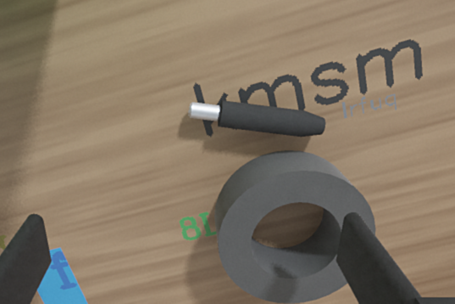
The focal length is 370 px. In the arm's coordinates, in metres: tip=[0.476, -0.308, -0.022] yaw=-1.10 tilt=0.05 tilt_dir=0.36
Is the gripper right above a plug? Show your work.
Plug: pixel (260, 118)
Going straight down, the gripper lands at: (191, 187)
Offset right in the picture ≈ 0.023 m
Offset up in the picture ≈ 0.031 m
Picture right, in the arm's axes = (cos(yaw), sin(yaw)) = (cos(-1.10), sin(-1.10)) = (0.454, -0.891)
Picture up, in the arm's axes = (-sin(yaw), cos(yaw)) = (0.891, 0.454)
Move = offset right × picture right + offset up × picture up = 0.023 × (0.454, -0.891) + 0.031 × (0.891, 0.454) = (0.038, -0.006) m
New position = tip + move = (0.476, -0.308) + (0.038, -0.006) = (0.514, -0.314) m
Length of the move = √(0.038² + (-0.006)²) = 0.038 m
Lined up (within 0.02 m)? 0.038 ≥ 0.02, so no
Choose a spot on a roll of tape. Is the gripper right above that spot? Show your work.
Roll of tape: pixel (302, 260)
Going straight down, the gripper lands at: (191, 187)
Offset right in the picture ≈ 0.044 m
Offset up in the picture ≈ -0.027 m
Picture right, in the arm's axes = (cos(yaw), sin(yaw)) = (cos(-1.10), sin(-1.10)) = (0.454, -0.891)
Picture up, in the arm's axes = (-sin(yaw), cos(yaw)) = (0.891, 0.454)
Move = offset right × picture right + offset up × picture up = 0.044 × (0.454, -0.891) + (-0.027) × (0.891, 0.454) = (-0.004, -0.051) m
New position = tip + move = (0.476, -0.308) + (-0.004, -0.051) = (0.472, -0.359) m
Length of the move = √((-0.004)² + (-0.051)²) = 0.051 m
Lined up (within 0.02 m)? 0.051 ≥ 0.02, so no
